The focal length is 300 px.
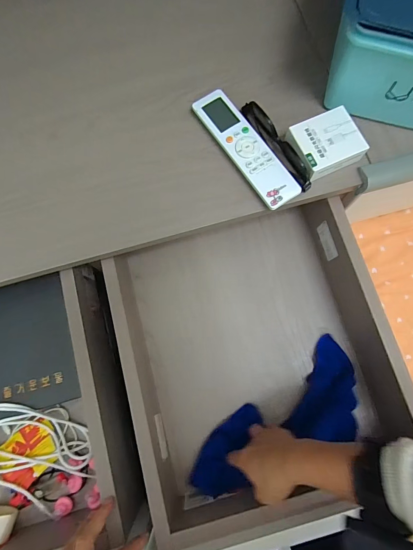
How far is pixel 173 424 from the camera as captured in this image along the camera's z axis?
0.474m

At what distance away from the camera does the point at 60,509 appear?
42.9cm

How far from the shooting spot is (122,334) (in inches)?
16.24

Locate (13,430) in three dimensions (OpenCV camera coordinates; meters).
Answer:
(-0.300, 0.242, 0.468)

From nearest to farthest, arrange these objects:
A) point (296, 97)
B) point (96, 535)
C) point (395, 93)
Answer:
point (96, 535) < point (395, 93) < point (296, 97)

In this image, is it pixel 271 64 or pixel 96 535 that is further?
pixel 271 64

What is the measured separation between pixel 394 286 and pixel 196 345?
42.0cm

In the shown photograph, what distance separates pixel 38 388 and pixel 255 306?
14.15 inches

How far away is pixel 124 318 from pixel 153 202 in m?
0.167

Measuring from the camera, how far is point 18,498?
438 mm

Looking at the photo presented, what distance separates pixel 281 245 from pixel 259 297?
103mm

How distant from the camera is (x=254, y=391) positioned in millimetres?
479

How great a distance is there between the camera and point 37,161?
43.3cm

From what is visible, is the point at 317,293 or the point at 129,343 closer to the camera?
the point at 129,343

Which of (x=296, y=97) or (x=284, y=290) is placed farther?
(x=284, y=290)

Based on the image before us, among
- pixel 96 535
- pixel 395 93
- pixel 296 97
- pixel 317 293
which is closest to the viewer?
pixel 96 535

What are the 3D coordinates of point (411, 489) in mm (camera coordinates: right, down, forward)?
(164, 171, 241)

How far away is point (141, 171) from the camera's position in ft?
1.403

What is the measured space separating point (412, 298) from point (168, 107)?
58.9 cm

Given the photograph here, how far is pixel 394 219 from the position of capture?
0.611 metres

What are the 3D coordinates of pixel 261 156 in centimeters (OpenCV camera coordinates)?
(7.2, -15.5, 39.6)

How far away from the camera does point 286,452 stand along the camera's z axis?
0.325 m
